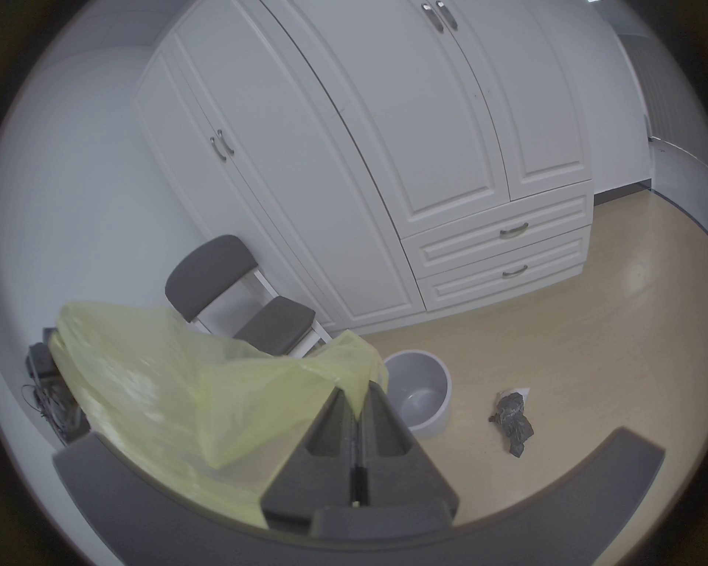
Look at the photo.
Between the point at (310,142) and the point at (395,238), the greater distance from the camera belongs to the point at (395,238).
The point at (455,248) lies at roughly 62 centimeters from the camera.
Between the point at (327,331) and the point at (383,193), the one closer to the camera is the point at (383,193).
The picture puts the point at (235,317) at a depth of 102 centimeters.
